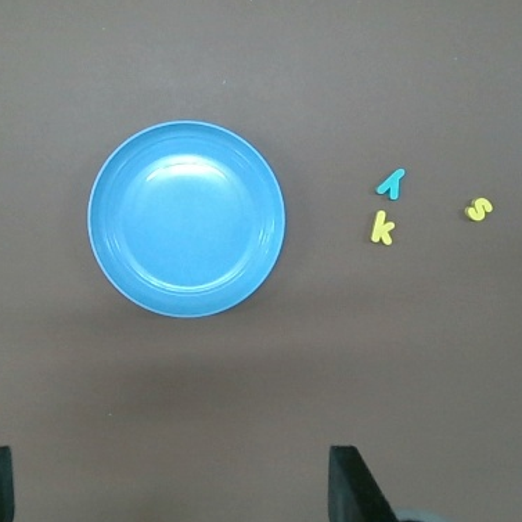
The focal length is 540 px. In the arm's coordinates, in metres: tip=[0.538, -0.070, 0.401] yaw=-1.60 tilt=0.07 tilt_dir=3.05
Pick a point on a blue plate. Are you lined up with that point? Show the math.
Blue plate: at (184, 207)
Spot straight below the gripper: (198, 252)
Offset right in the picture ≈ -0.013 m
Offset up in the picture ≈ 0.049 m
Picture right, in the arm's axes = (cos(yaw), sin(yaw)) = (cos(-1.60), sin(-1.60)) = (-0.029, -1.000)
Picture up, in the arm's axes = (-sin(yaw), cos(yaw)) = (1.000, -0.029)
Move = offset right * picture right + offset up * picture up = -0.013 * (-0.029, -1.000) + 0.049 * (1.000, -0.029) = (0.049, 0.012) m
Target = tip + move = (0.538, -0.070) + (0.049, 0.012) = (0.587, -0.058) m
Length of the move = sqrt(0.049^2 + 0.012^2) = 0.050 m
Lined up (within 0.02 m)? 0.050 >= 0.02, so no
